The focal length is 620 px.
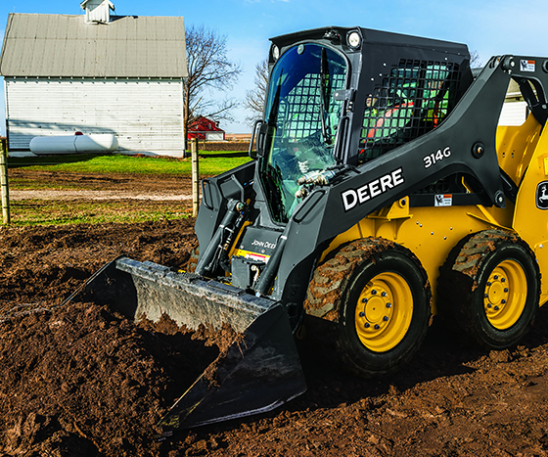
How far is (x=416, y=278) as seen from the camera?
4605mm

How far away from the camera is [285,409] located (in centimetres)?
411

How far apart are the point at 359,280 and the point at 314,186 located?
2.65 ft

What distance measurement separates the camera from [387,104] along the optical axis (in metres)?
4.88

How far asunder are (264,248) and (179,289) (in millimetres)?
751

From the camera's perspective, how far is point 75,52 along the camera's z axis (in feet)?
115

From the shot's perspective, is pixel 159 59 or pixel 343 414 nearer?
pixel 343 414

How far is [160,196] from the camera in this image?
18203 millimetres

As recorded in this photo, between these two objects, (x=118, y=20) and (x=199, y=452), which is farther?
(x=118, y=20)

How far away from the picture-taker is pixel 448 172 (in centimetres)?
495

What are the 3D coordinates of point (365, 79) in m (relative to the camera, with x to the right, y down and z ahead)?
(0.70, -1.13, 4.69)

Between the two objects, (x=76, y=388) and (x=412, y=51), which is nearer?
(x=76, y=388)

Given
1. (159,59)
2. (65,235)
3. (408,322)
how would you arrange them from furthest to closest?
(159,59) > (65,235) > (408,322)

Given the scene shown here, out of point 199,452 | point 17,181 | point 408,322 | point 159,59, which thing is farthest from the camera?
point 159,59

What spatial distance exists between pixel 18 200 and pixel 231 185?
40.0 feet

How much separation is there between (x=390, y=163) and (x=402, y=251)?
66 centimetres

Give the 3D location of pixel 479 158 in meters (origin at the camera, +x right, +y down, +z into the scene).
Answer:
(1.70, -0.59, 5.11)

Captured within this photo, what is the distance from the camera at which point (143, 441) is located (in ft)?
11.8

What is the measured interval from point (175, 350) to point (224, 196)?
1690 mm

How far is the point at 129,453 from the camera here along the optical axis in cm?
353

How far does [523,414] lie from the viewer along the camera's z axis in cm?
409

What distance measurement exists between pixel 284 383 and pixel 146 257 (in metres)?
5.10

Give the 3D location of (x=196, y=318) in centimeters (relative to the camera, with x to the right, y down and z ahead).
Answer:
(-61, 70, 480)
